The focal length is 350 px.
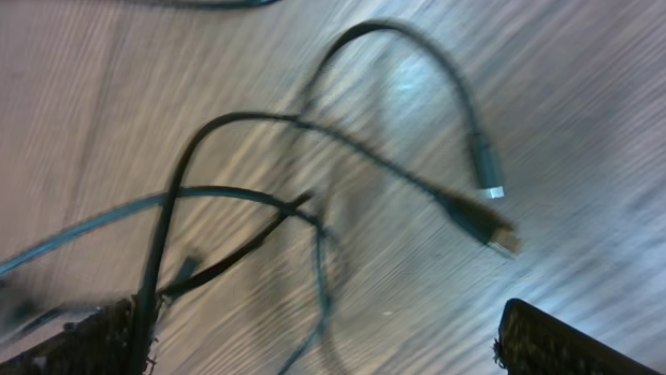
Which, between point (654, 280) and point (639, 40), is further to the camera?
point (654, 280)

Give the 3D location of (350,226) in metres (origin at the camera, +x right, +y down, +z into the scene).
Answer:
(0.011, 0.024, 0.214)

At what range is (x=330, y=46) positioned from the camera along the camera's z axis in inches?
7.38

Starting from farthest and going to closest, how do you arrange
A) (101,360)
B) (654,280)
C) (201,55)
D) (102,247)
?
1. (102,247)
2. (201,55)
3. (654,280)
4. (101,360)

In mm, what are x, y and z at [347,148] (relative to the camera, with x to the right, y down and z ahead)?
(8, -22, 200)

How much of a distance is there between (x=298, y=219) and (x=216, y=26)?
127 mm

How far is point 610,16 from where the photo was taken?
146mm

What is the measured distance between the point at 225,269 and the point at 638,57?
0.263 metres

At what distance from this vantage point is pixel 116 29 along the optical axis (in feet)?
0.750

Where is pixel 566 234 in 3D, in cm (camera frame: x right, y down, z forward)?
(11.8, 2.4, 17.6)

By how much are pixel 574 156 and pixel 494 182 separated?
0.120 feet

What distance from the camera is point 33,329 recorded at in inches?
14.58

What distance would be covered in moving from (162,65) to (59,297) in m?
0.269

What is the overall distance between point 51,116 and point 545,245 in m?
0.355

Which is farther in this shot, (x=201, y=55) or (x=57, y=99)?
(x=57, y=99)

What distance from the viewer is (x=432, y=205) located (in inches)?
7.63

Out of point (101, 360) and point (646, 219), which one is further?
point (646, 219)

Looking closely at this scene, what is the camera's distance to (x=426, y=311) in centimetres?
21.3

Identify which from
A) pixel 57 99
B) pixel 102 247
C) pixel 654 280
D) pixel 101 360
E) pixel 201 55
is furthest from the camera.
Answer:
pixel 102 247

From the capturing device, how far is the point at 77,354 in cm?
6.5

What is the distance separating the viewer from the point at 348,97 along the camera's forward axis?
0.192m

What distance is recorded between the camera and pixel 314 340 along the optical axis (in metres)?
0.249

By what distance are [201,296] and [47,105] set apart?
7.53 inches
